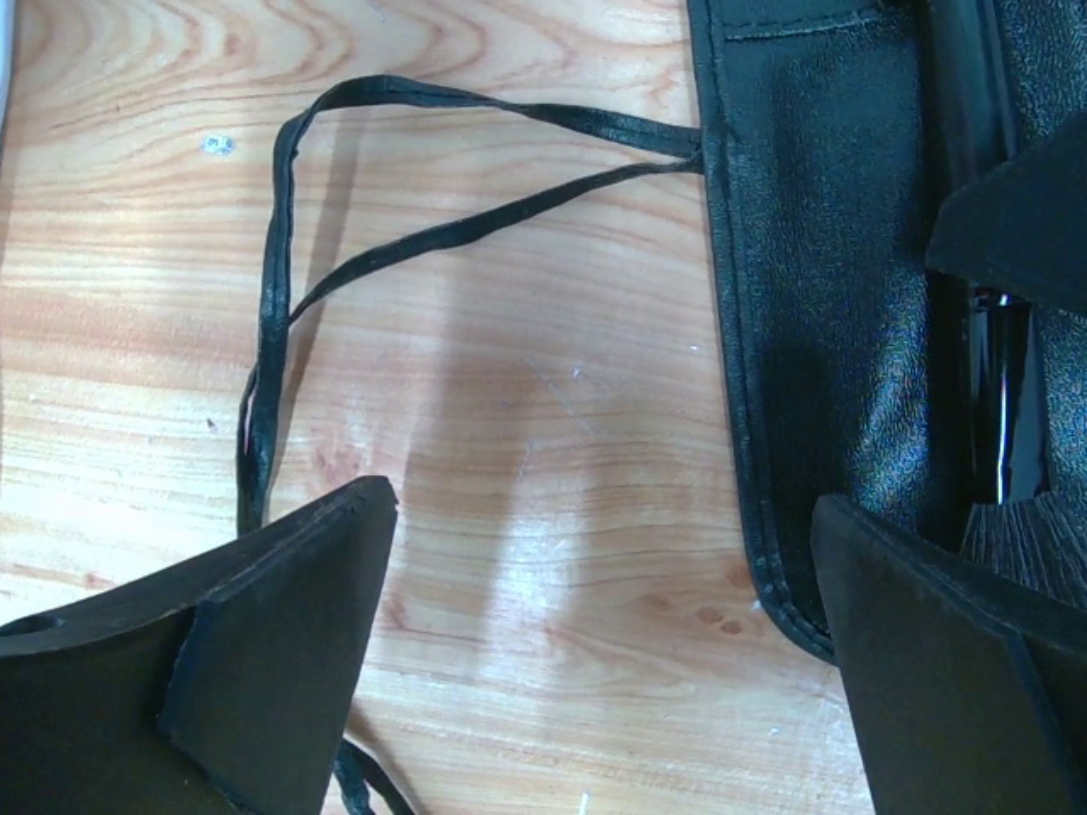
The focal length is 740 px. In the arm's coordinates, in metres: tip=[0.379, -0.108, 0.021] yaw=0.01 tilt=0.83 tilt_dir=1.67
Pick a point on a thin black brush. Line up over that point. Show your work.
Thin black brush: pixel (1025, 542)
Spot straight below the gripper: (607, 498)
Gap right in the image ≈ 0.084 m
Gap up in the image ≈ -0.006 m
Image right, in the arm's axes = (cos(yaw), sin(yaw)) = (cos(0.01), sin(0.01)) = (1.000, 0.010)
Image up, in the arm's axes = (-sin(yaw), cos(yaw)) = (-0.010, 1.000)
Move = gap right * image right + gap up * image up = 0.084 * (1.000, 0.010) + (-0.006) * (-0.010, 1.000) = (0.084, -0.005) m
Goal = tip + move = (0.379, -0.108) + (0.084, -0.005) = (0.463, -0.113) m
Length of the move = sqrt(0.084^2 + (-0.005)^2) = 0.084 m
Already lined up (within 0.02 m)? 0.084 >= 0.02, so no
